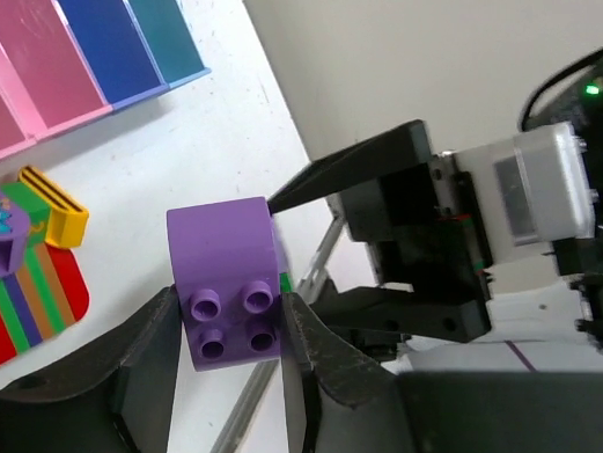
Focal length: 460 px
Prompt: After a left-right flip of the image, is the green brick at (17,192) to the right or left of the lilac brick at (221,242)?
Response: Right

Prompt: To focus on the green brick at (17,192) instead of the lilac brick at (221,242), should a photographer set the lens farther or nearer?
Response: Farther

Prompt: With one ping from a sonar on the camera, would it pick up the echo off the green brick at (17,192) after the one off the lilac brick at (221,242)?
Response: Yes

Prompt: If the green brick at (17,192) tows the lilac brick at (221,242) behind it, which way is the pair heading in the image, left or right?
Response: Left

